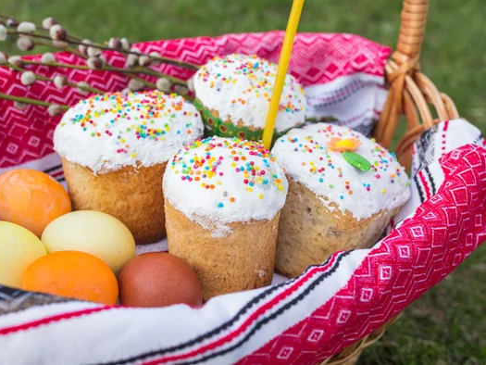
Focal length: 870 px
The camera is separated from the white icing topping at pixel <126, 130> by 58.9 cm.
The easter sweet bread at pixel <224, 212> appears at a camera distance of 53.1 cm.
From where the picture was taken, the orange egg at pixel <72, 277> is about 51.6 cm away.
